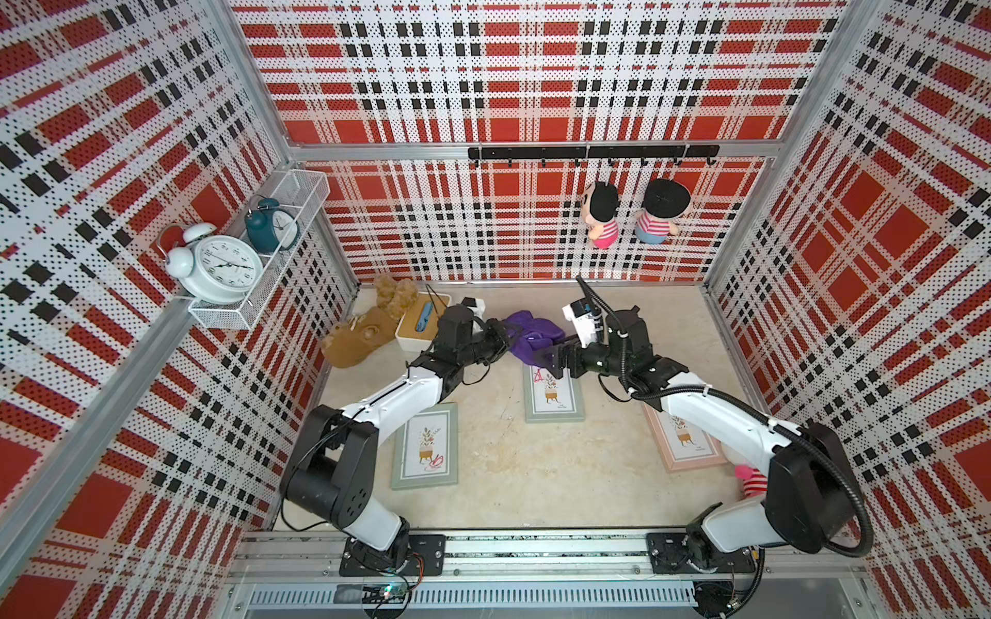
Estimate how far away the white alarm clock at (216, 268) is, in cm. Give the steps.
Endpoints: (198, 300), (233, 237)
Real size ≈ 12.3 cm
Size in the image = √((233 − 198)² + (300 − 237)²) = 72 px
Focal length ≈ 380 px
Depth = focal length × real size ÷ size in the image = 380 × 12.3 ÷ 72 = 64.9 cm
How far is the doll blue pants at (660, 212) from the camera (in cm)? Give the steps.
Endpoints: (651, 244), (670, 181)
Real size ≈ 16.3 cm
Size in the image = √((670 − 651)² + (244 − 181)²) = 66 px
Depth = focal length × real size ÷ size in the image = 380 × 16.3 ÷ 66 = 93.8 cm
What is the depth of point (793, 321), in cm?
91.9
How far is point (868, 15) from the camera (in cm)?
70.7
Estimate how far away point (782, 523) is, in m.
0.459
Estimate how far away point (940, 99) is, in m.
0.594
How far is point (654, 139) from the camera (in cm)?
91.8
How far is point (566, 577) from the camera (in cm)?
73.1
